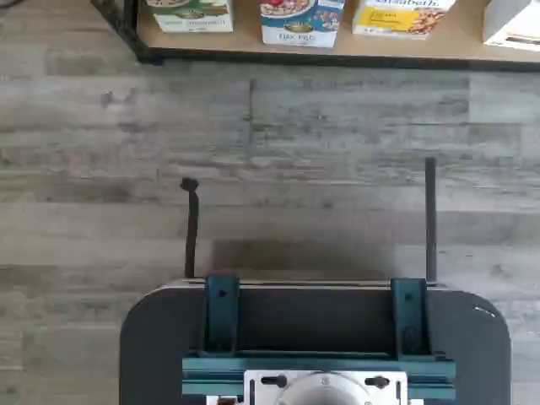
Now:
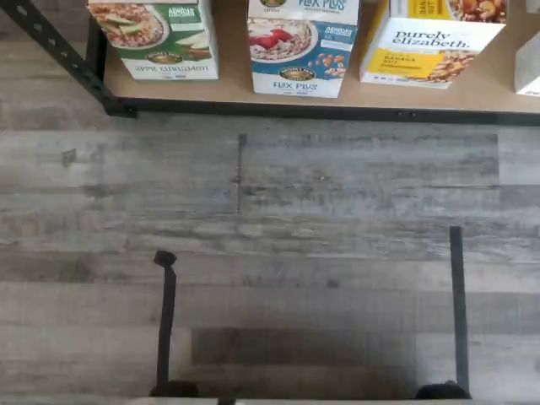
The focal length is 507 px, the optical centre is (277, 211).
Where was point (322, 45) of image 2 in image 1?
[319, 3]
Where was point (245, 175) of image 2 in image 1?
[255, 114]
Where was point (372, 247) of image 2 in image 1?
[360, 175]
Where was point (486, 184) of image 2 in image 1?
[457, 121]
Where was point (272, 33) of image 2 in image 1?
out of view
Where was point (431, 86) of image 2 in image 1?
[412, 37]
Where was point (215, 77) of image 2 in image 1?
[230, 29]
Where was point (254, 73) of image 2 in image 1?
[263, 27]
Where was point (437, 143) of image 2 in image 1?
[417, 86]
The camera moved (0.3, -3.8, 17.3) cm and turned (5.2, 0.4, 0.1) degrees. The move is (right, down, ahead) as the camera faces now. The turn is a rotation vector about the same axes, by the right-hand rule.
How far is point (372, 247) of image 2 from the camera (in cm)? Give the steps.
Match in image 1: (360, 175)
Lens distortion: small
With the camera's turn undone = (360, 175) rotated by (-5.2, -0.4, -0.1) degrees = (356, 221)
Parallax in y = 221 - 247 = -26 px
Pixels from centre = 221 - 211 = 10 px
Depth = (focal length * move down - pixels from centre * move ahead) / parallax = (507 * (-3.8) - 10 * 17.3) / (-26) = (-1926.6 - 173) / (-26) = -2099.6 / (-26) = 80.8 cm
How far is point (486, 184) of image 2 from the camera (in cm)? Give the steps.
Match in image 1: (457, 121)
Lens distortion: small
With the camera's turn undone = (457, 121) rotated by (-5.2, -0.4, -0.1) degrees = (451, 168)
Parallax in x = 451 - 486 = -35 px
Pixels from centre = 451 - 277 = 174 px
Depth = (focal length * move right - pixels from centre * move ahead) / parallax = (507 * 0.3 - 174 * 17.3) / (-35) = (152.1 - 3010.2) / (-35) = -2858.1 / (-35) = 81.7 cm
